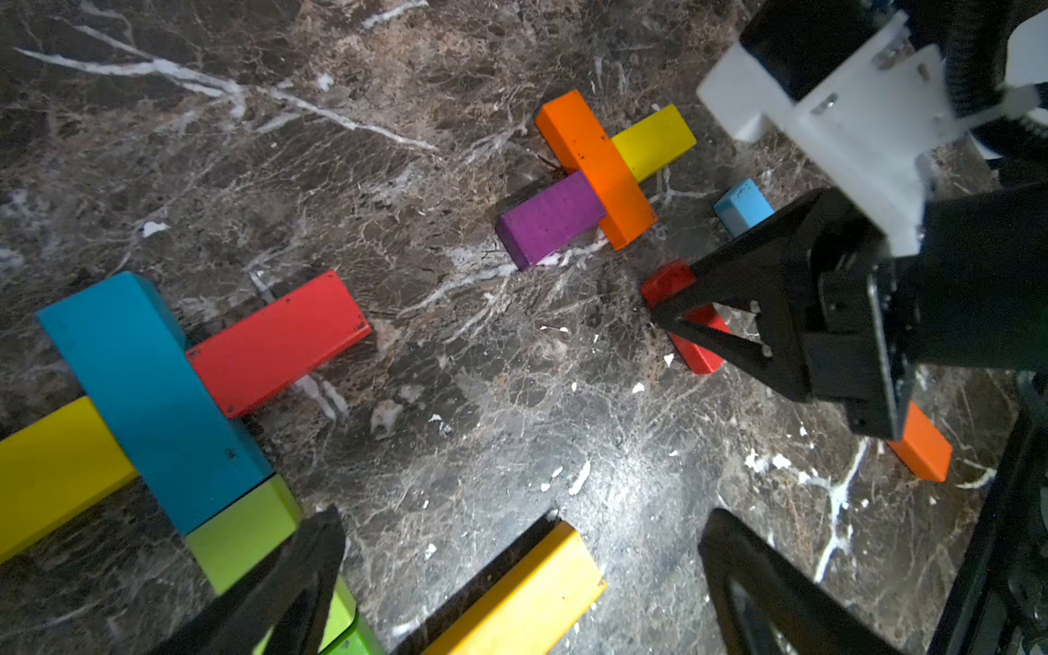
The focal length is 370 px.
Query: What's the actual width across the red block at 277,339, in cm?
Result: In reality, the red block at 277,339 is 3.0 centimeters wide.
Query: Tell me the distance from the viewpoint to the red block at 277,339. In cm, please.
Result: Measured from the camera, the red block at 277,339 is 14.8 centimeters away.
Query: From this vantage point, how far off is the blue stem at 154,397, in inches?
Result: The camera is separated from the blue stem at 154,397 by 5.2 inches.
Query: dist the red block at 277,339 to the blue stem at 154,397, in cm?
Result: The 3D distance between the red block at 277,339 and the blue stem at 154,397 comes to 4.2 centimeters.
